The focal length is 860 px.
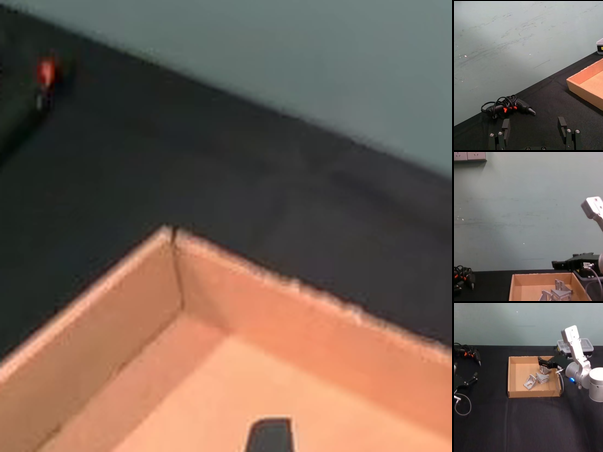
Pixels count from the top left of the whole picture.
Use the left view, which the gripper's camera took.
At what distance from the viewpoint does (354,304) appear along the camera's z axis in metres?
0.354

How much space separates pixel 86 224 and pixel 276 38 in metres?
0.470

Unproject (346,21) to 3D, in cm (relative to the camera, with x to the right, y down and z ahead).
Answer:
(10.6, -18.3, 75.2)

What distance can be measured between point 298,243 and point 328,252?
0.047 feet

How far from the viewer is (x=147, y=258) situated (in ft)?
1.073

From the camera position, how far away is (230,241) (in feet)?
1.269

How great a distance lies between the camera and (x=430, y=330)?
340 mm

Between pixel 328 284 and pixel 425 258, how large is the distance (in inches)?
1.73

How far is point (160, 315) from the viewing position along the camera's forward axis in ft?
1.132

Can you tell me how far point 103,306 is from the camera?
1.038 ft

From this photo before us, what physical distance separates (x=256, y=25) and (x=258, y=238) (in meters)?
0.487

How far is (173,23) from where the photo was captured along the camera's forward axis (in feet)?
2.987

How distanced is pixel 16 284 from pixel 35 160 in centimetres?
8.2

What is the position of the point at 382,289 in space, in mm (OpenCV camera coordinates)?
(66, 27, 358)

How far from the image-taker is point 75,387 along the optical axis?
0.319 meters

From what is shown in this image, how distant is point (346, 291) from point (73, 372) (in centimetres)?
11.2

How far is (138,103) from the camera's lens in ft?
1.541

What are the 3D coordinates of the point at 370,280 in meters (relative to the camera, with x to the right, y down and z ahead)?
(0.061, 0.023, 0.363)
